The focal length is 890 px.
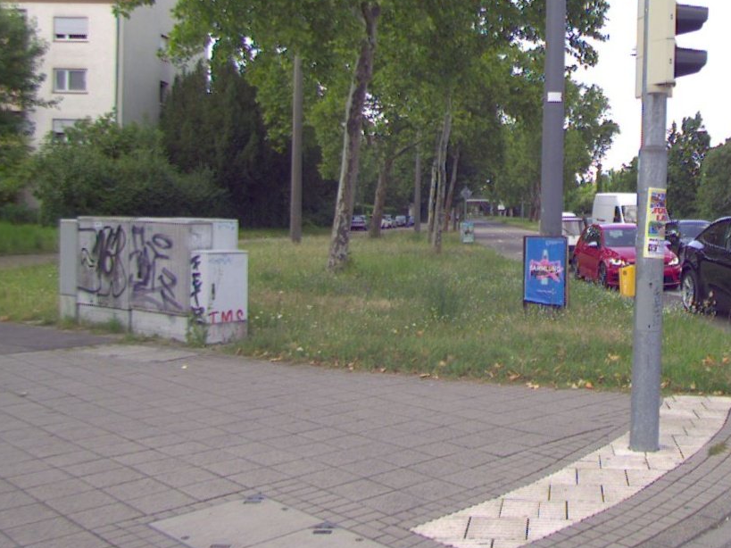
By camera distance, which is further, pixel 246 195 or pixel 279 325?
pixel 246 195

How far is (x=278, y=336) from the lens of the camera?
10.3 meters

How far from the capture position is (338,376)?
28.4ft

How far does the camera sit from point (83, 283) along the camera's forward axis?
12.5 meters

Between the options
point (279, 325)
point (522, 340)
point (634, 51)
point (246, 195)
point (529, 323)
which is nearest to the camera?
point (522, 340)

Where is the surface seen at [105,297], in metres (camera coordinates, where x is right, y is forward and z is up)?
(-3.24, 12.10, -0.28)

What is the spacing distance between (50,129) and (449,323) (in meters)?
45.9

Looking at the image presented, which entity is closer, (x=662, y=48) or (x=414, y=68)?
(x=662, y=48)

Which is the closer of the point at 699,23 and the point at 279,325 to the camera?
the point at 699,23

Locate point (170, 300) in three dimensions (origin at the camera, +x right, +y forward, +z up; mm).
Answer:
(-2286, 11223, -295)

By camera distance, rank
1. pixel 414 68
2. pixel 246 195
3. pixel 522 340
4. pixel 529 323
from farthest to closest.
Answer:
pixel 246 195 > pixel 414 68 > pixel 529 323 > pixel 522 340

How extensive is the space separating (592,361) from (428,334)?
113 inches

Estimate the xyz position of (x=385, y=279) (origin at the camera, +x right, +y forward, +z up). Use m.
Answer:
(0.41, 16.85, -0.10)

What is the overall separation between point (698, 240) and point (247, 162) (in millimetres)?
39406

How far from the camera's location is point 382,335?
9850 millimetres

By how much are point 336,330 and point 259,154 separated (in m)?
43.1

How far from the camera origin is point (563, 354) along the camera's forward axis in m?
8.74

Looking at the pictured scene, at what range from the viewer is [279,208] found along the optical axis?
6331cm

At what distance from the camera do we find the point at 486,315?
1199 centimetres

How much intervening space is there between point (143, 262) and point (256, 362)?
2.83m

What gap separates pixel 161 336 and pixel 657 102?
744cm

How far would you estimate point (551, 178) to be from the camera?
38.4 feet

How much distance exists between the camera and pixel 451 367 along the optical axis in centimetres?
862
